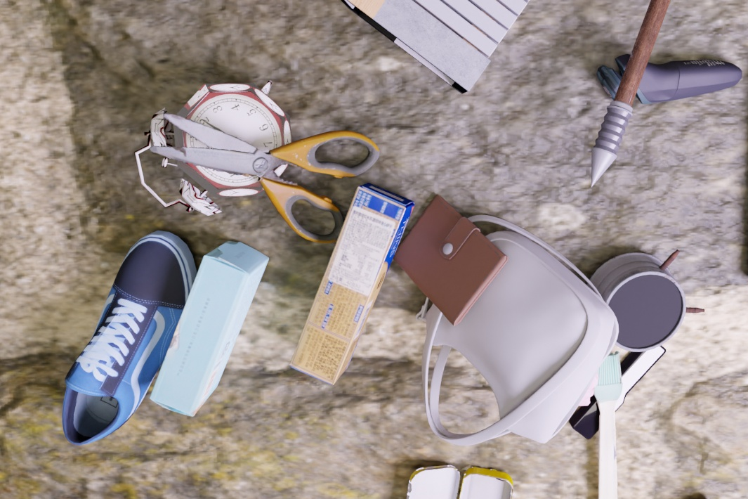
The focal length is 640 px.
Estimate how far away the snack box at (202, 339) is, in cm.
67.9
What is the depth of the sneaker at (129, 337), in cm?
67.0
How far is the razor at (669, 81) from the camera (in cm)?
64.3
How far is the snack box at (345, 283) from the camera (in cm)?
67.6
